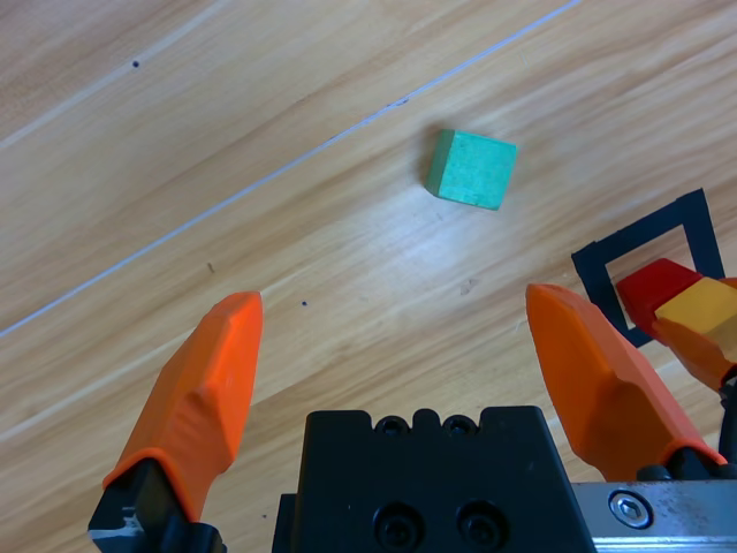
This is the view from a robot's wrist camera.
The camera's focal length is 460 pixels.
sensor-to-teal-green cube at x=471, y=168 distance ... 268 mm
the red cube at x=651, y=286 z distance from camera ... 322 mm
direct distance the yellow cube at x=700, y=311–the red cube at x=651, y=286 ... 42 mm
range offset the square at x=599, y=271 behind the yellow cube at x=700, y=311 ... 56 mm
